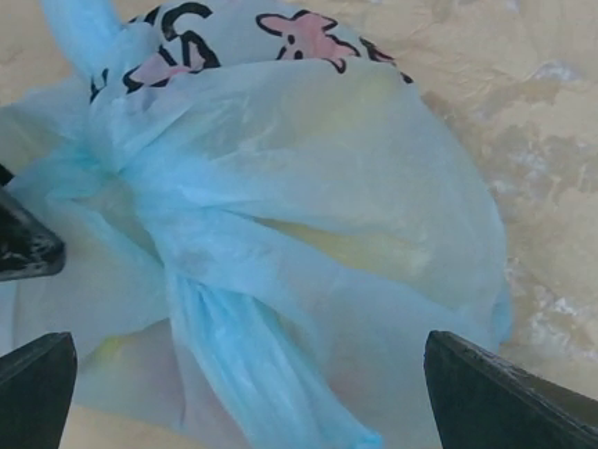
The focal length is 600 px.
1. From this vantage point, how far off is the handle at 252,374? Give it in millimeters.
179
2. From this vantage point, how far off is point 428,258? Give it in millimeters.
213
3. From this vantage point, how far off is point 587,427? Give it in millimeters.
86
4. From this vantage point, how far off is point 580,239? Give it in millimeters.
292
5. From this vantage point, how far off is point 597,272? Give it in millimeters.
286
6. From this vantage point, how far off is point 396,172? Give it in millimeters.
221
